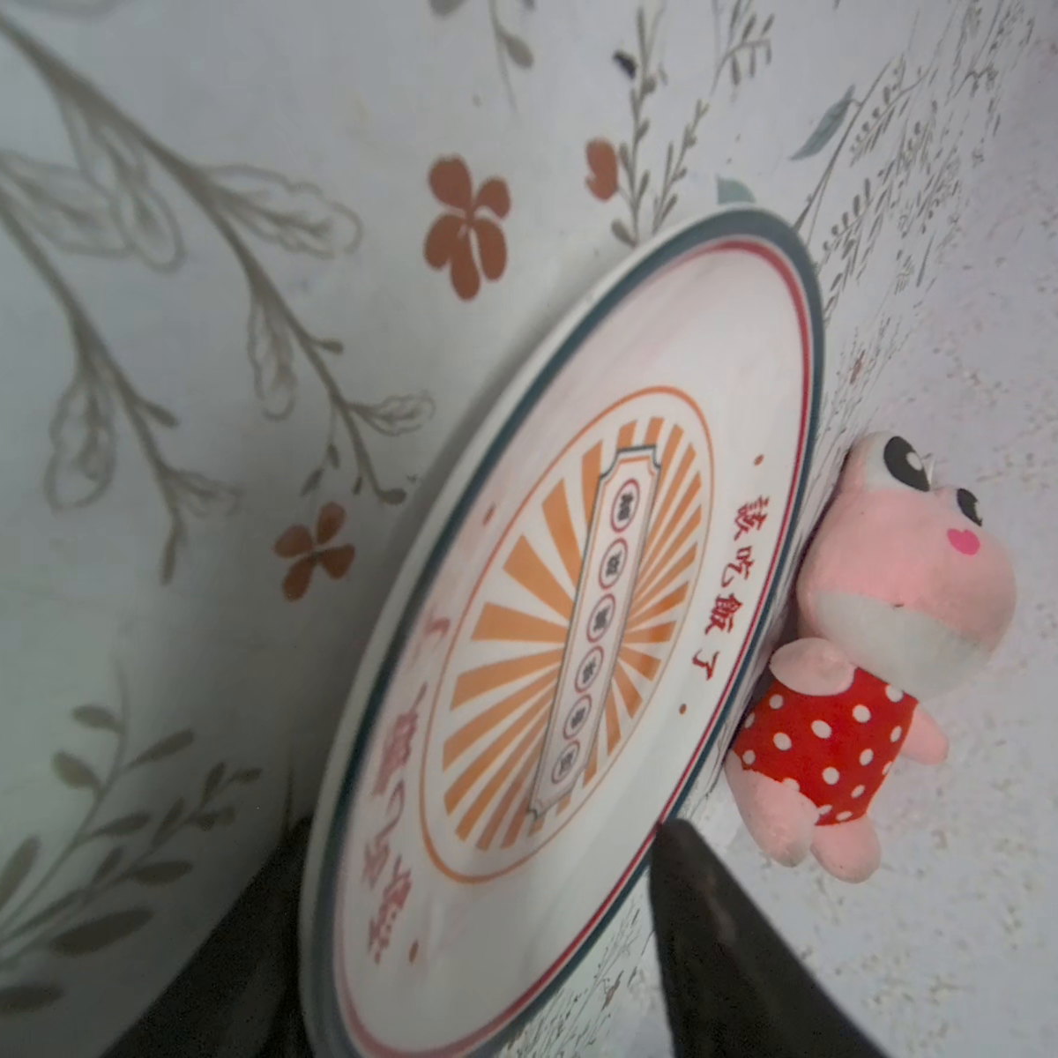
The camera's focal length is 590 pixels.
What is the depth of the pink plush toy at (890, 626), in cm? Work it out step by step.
Actual size ~ 19.2 cm
Edge pixels: (788, 863), (951, 487)
Size in the image = sqrt((951 - 788)**2 + (863 - 487)**2) = 410 px
Distance from the camera = focal length * actual size / size in the image = 590 * 19.2 / 410 = 27.6 cm
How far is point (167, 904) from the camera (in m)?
0.079
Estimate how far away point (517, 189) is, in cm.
8.5
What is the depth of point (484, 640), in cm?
10.2
